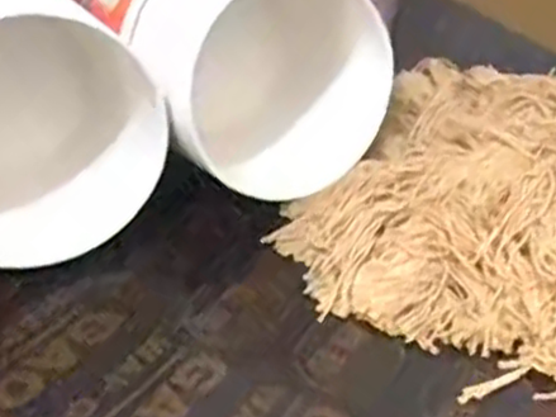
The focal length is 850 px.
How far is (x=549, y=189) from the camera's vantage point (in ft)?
1.74

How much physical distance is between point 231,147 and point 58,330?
28.1 cm

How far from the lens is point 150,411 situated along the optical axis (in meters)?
0.47

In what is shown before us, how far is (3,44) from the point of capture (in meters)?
0.59

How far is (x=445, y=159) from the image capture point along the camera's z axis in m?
0.59

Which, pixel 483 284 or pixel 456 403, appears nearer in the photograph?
pixel 456 403

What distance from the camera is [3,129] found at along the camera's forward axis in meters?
0.64

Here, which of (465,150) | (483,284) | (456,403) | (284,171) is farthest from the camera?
(284,171)

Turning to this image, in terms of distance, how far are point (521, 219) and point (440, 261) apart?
0.06m

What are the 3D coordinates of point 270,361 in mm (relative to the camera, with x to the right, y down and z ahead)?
(-4, 90, 506)

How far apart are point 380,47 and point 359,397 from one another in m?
0.26

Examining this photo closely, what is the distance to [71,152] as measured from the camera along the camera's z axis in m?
0.67

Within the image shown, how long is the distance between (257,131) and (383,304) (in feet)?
0.97

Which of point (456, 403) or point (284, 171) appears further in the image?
point (284, 171)

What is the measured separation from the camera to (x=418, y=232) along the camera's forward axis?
54.2 centimetres

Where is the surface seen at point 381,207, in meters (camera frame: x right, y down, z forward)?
(0.070, -0.001, 0.572)

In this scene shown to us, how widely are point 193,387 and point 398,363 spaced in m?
0.12

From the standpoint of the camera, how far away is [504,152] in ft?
1.88

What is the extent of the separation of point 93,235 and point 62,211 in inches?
1.03

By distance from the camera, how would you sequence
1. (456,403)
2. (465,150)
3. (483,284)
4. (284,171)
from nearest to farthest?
(456,403)
(483,284)
(465,150)
(284,171)

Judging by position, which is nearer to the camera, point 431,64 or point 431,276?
point 431,276

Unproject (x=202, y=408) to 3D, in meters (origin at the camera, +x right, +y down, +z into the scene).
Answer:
(-0.040, 0.108, 0.475)

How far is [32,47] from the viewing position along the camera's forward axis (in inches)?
23.59
